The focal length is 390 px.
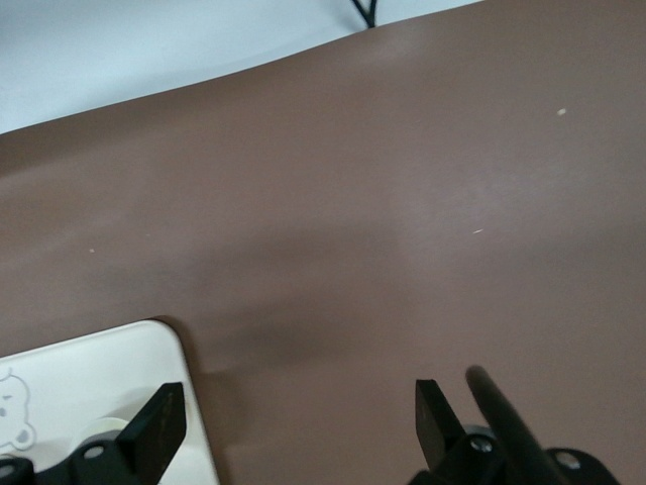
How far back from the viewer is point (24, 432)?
412 millimetres

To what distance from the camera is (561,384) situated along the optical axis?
1.147 ft

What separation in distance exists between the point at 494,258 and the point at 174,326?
31.5cm

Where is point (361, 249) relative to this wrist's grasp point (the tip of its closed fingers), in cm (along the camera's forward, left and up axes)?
(20.3, -4.5, 5.5)

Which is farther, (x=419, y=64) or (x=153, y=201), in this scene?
(x=153, y=201)

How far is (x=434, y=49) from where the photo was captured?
1.159ft

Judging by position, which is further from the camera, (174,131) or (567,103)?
(174,131)

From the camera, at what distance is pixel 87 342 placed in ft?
1.30

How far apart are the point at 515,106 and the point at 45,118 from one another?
1.525 ft

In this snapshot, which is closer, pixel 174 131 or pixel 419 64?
pixel 419 64

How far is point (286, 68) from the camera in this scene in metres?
0.37

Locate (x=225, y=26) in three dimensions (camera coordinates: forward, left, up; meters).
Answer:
(0.380, 0.098, 0.213)

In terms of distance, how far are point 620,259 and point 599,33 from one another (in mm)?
197

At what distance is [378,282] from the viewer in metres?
0.37

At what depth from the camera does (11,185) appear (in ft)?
1.34

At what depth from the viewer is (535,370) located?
0.35 metres

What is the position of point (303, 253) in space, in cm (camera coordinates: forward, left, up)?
(37.3, 2.1, -0.9)

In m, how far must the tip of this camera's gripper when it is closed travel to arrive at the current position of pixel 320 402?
0.23

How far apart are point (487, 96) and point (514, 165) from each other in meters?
0.07

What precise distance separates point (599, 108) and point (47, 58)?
21.17 inches

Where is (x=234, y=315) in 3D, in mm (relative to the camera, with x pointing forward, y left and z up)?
(383, 89, -70)

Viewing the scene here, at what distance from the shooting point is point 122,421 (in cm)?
34.7

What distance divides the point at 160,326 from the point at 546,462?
36.3 centimetres

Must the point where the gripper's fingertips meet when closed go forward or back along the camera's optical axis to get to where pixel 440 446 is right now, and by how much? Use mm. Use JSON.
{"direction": "back", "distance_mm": 48}

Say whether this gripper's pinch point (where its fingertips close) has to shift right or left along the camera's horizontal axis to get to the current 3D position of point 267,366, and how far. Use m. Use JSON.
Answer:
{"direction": "left", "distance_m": 0.045}
